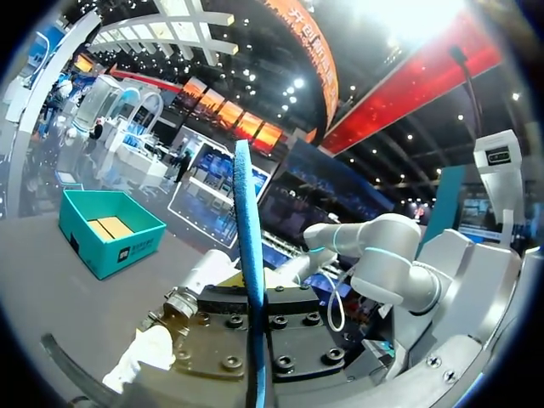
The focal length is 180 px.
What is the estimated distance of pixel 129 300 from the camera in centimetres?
34.5

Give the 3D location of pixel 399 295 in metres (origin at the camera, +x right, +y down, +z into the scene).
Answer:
(0.271, 0.188, 0.257)

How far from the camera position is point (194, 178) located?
5.397m

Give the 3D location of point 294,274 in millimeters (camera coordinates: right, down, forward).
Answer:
(94, 237, 560)

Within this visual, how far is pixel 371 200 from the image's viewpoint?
2569mm

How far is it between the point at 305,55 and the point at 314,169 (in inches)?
122.49

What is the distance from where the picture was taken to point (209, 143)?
5604mm

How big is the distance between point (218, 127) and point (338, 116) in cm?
409.8

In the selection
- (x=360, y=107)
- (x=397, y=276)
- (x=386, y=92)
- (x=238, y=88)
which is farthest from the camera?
(x=238, y=88)

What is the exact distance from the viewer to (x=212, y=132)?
575.4 cm

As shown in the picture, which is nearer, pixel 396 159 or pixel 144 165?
pixel 144 165

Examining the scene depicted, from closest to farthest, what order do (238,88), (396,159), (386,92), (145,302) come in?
(145,302) → (386,92) → (396,159) → (238,88)

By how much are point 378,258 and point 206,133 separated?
253.28 inches

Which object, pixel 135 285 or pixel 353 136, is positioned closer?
pixel 135 285

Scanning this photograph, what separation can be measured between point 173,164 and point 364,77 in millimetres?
6135

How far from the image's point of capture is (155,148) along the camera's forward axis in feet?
15.069

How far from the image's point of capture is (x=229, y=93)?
19.160 ft

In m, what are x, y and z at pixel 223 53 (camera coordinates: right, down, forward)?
(-1.367, -4.764, 4.094)

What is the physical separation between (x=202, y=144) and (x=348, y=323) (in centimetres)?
629.3

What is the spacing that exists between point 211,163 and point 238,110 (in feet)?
7.487

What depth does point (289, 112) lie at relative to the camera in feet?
18.772

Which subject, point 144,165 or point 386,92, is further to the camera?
point 144,165

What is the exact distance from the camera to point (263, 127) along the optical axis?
598.1cm
